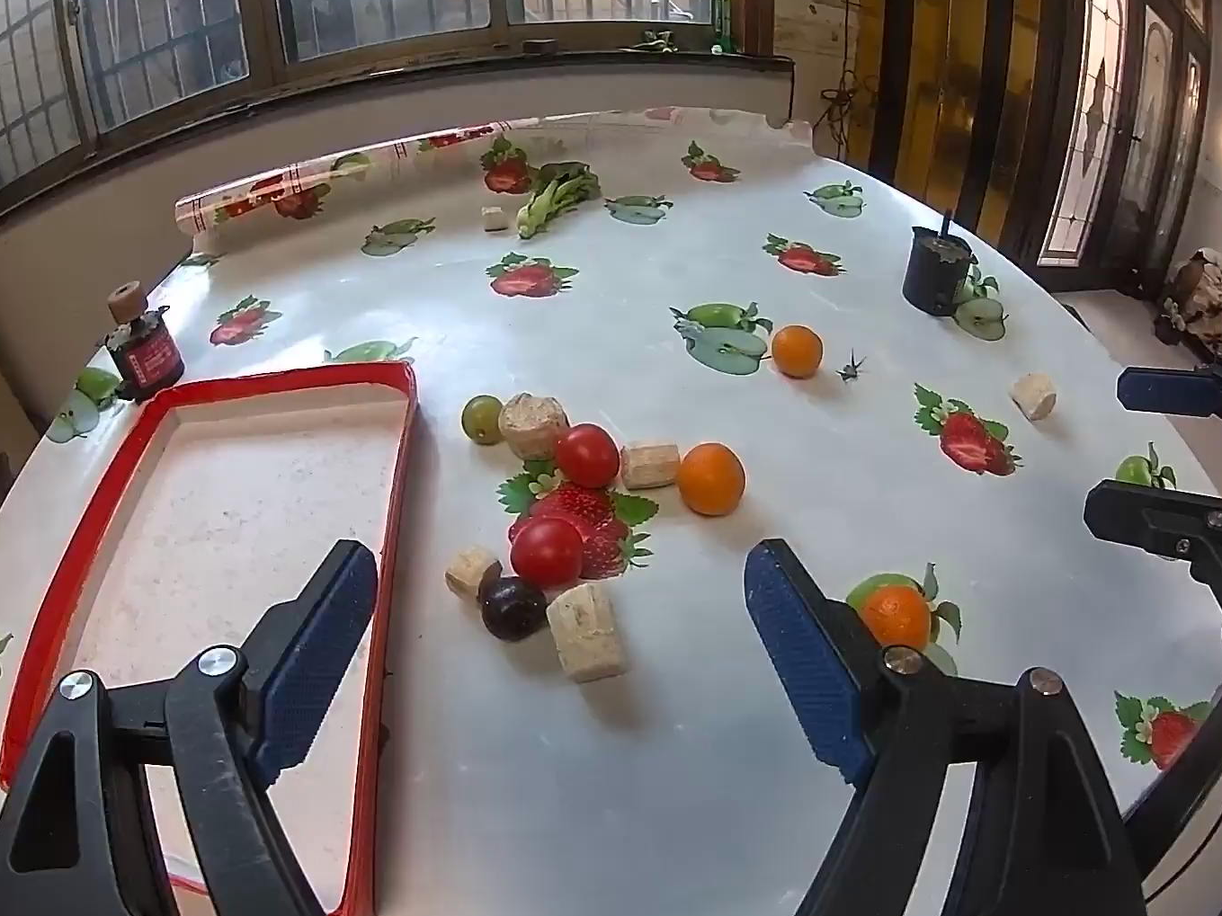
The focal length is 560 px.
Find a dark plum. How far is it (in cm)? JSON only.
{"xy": [513, 609], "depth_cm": 21.3}
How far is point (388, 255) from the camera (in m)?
0.529
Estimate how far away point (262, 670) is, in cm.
6.8
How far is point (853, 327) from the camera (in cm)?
39.4
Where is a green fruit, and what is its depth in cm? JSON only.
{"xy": [482, 420], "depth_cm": 30.5}
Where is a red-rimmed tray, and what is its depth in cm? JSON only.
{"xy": [138, 438], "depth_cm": 29.8}
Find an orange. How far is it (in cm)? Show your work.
Pixel: (711, 478)
Edges: (710, 442), (710, 517)
Apparent span = 517 - 442 = 75 px
Physical span ~ 3.6 cm
Distance = focal length * physical span / apparent span = 560 * 3.6 / 75 = 26.9 cm
